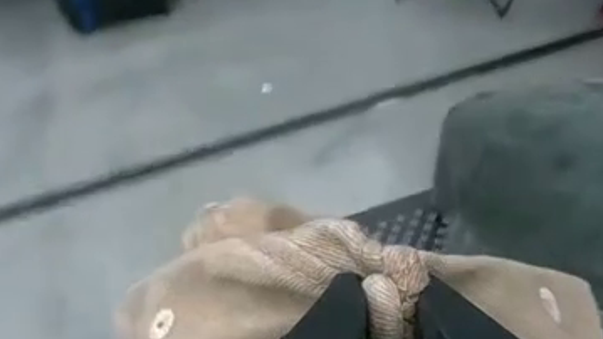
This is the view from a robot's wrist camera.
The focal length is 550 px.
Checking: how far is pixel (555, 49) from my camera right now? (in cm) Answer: Somewhere near 245.9cm.
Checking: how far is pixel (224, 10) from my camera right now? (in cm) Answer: Somewhere near 289.9cm.
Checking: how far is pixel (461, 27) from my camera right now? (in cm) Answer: Somewhere near 262.7cm.
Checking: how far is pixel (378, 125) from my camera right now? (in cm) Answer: Somewhere near 213.3cm.
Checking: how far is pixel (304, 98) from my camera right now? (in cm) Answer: Somewhere near 230.4cm.
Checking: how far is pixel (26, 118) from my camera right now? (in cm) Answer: Somewhere near 232.9cm.
